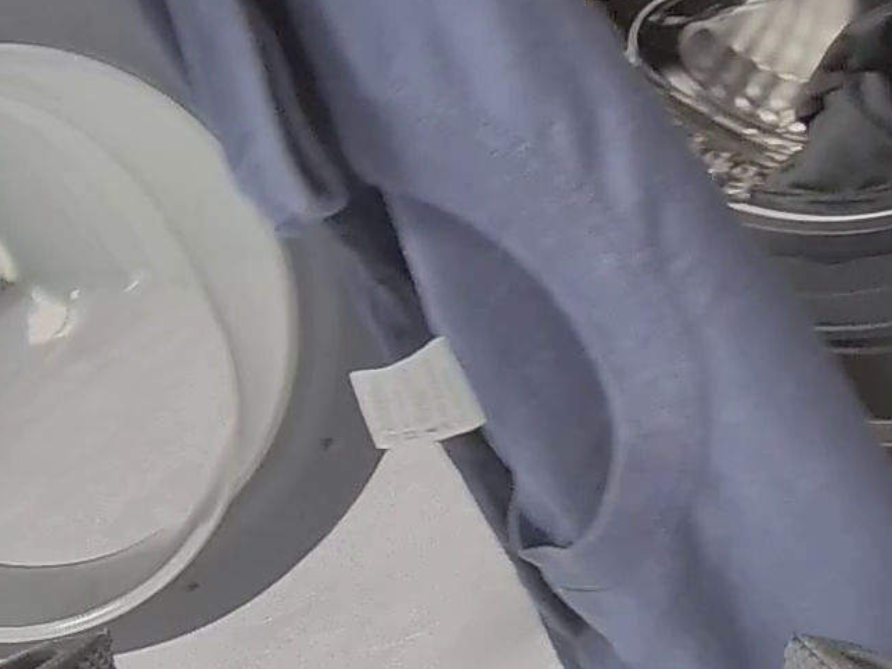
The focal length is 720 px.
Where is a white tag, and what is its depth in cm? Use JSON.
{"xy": [416, 405], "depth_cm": 20.1}
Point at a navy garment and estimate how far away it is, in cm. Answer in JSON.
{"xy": [396, 64], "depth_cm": 16.0}
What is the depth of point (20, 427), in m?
0.365
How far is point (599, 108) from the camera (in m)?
0.158
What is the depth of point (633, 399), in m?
0.193
